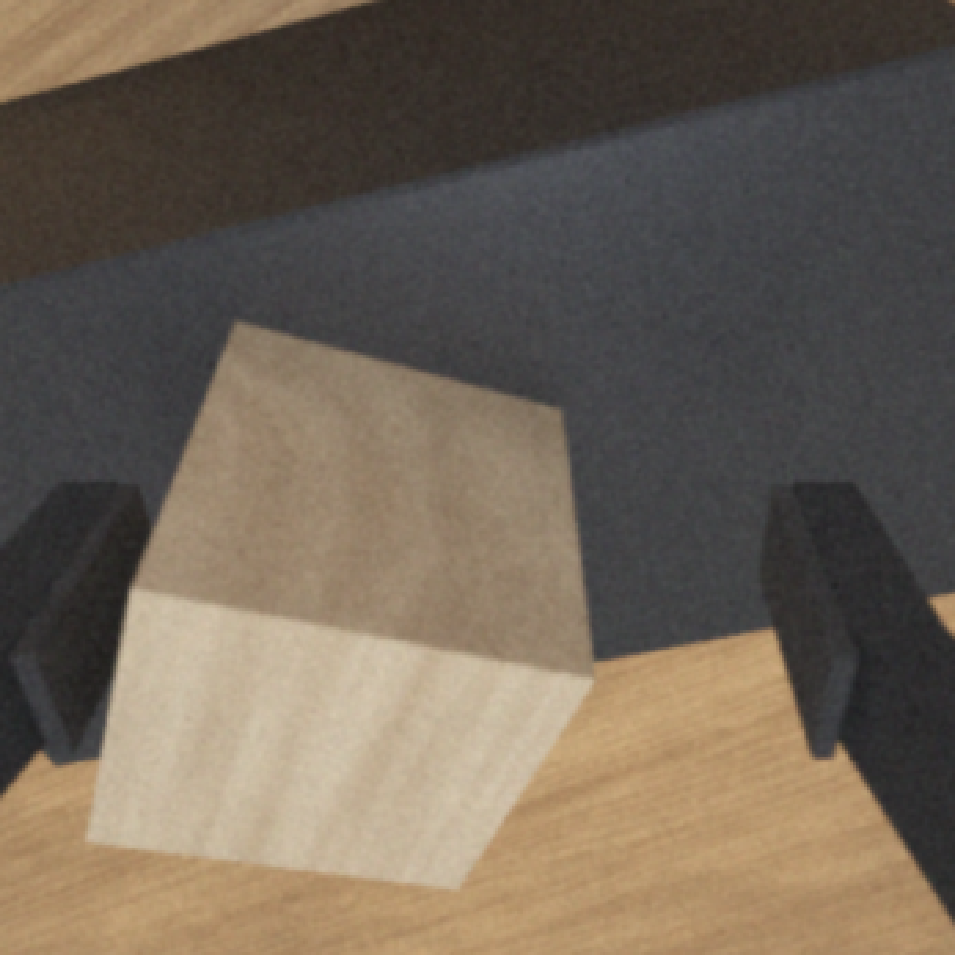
Q1. Going 30 cm along the direction the fingers point: short of point <656, 799> still? Reply YES or NO.
A1. NO

Q2. Verify: TCP axis passes within 1 cm of the box at pixel <449, 210>. Reply YES or NO.
A2. NO

Q3. Report fingertip-to-cube at pixel <348, 623> range. Answer in cm. A rough figure will do. Reply in plain English.
A3. Something like 3 cm.

Q4. In which lateral direction, left or right, does point <656, 799> sit relative to the gripper? Reply in plain English.
A4. Right, no doubt.

Q5. in gripper frame, up/down to point <656, 799>? Answer in cm. A rough figure will do. Reply in plain English.
A5. Moving 25 cm down aligns it.

